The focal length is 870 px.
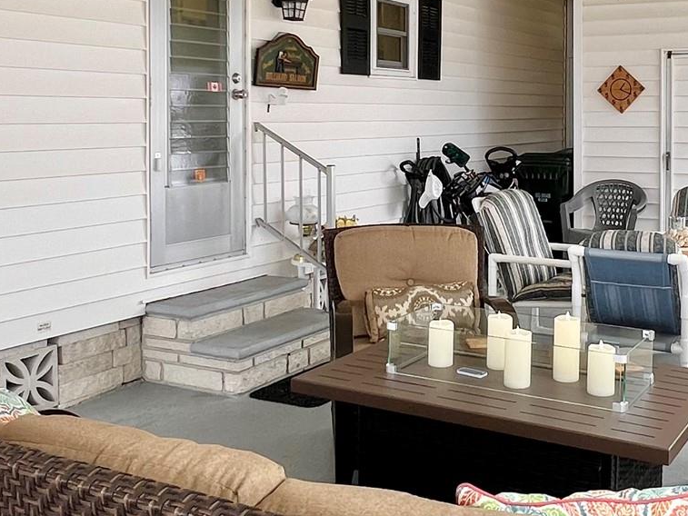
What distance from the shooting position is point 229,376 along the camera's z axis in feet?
17.1

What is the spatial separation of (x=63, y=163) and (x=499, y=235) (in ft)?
8.59

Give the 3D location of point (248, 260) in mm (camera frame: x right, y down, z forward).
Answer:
(-639, 0, 6203)

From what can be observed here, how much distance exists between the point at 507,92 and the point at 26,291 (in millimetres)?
6146

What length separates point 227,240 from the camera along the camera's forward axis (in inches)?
238

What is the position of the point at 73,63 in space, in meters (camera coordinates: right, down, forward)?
(-1.47, -1.08, 4.94)

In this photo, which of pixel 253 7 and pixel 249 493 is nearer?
pixel 249 493

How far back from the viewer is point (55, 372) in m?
5.10

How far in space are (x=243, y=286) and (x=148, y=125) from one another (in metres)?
1.29

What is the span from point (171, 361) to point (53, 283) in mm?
855

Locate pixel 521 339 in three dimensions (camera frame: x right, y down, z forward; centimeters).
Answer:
(62, 28, 305)

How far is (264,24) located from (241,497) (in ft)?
16.4

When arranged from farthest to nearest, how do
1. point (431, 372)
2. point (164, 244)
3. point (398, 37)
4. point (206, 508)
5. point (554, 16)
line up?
point (554, 16) → point (398, 37) → point (164, 244) → point (431, 372) → point (206, 508)

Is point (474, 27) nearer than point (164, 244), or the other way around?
point (164, 244)

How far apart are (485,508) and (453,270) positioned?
2957 mm

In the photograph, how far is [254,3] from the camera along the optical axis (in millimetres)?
6006

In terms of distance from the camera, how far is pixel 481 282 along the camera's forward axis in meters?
4.58

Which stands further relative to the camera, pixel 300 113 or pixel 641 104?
pixel 641 104

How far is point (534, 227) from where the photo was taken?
5.95 meters

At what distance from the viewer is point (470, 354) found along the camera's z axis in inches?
137

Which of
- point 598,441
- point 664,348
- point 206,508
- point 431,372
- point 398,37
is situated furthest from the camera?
point 398,37

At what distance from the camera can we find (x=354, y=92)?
7103 millimetres

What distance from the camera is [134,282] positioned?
5.45m
